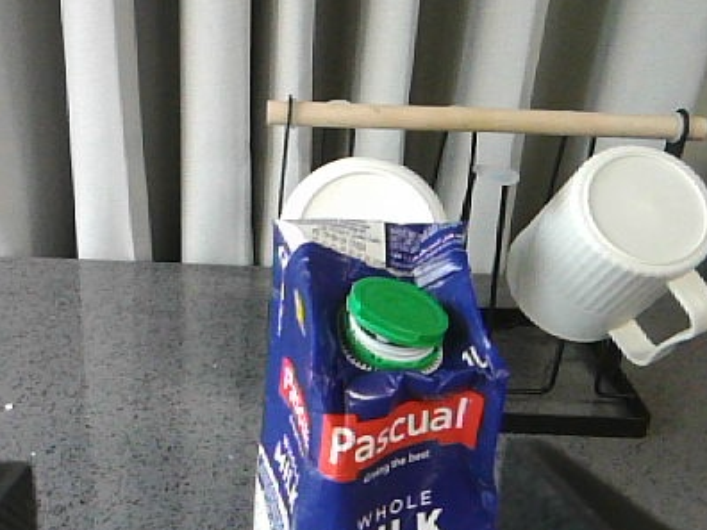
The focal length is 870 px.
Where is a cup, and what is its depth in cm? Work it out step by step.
Location: (623, 238)
Edge pixels: (564, 338), (704, 183)
Size in the image = √((704 - 564)² + (338 - 183)²) = 209 px
Actual size ≈ 11.4 cm
Depth = focal length · actual size / size in the image = 870 · 11.4 / 209 = 47.5 cm
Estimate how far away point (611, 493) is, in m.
0.095
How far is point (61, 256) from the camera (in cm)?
72.4
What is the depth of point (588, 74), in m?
0.671
